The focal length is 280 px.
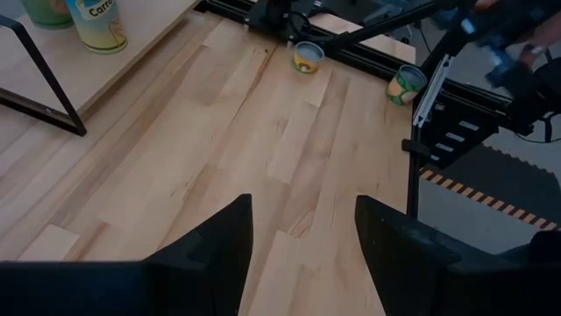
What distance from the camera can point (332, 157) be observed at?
20.09 inches

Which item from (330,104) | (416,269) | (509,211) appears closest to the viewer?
(416,269)

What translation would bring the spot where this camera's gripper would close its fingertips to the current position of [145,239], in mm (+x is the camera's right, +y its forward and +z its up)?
(-190, 262, -84)

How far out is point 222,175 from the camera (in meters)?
0.444

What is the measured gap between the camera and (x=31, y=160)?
392 mm

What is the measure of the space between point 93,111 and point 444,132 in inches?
30.05

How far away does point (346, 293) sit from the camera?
39.2 cm

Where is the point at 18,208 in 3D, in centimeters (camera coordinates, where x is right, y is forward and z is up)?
(-33.5, 35.7, -6.1)

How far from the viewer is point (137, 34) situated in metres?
0.509

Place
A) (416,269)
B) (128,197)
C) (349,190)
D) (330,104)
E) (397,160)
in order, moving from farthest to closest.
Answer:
(330,104) → (397,160) → (349,190) → (128,197) → (416,269)

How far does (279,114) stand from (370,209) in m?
0.461

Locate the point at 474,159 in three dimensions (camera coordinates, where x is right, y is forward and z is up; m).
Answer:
(1.252, 1.831, 0.008)

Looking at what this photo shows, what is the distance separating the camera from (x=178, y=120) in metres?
0.481

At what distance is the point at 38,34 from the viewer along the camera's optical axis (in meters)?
0.454

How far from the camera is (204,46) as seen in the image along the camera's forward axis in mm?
596

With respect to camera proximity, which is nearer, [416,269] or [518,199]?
[416,269]

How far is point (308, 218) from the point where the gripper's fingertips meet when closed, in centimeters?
33.7

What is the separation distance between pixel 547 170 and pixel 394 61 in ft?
6.577

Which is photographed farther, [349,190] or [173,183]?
[349,190]

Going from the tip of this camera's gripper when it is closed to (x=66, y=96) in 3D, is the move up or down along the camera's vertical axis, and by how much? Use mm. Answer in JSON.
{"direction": "up", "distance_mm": 102}

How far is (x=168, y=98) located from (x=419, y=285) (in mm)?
512

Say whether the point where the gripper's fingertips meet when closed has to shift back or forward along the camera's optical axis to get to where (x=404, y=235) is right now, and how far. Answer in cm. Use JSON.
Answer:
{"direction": "back", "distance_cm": 3.7}

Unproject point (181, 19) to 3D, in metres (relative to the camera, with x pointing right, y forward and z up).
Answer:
(-0.207, 0.581, 0.290)

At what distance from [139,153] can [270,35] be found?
0.401m

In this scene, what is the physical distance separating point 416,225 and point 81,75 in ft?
1.692

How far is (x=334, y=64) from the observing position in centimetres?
65.9

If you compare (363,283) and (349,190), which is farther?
(349,190)
